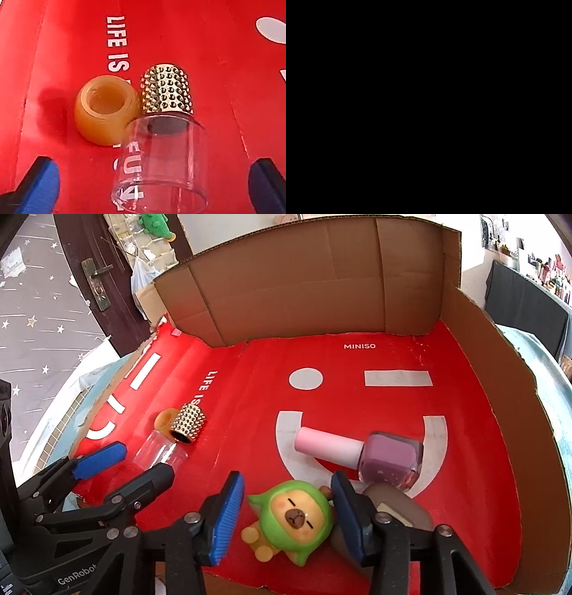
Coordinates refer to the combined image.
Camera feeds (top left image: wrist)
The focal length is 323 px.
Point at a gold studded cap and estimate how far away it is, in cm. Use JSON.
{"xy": [167, 91], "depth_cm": 15.8}
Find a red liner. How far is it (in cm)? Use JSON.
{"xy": [207, 39], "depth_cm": 21.8}
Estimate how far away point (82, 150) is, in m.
0.159
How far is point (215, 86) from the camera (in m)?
0.189
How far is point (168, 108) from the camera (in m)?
0.152
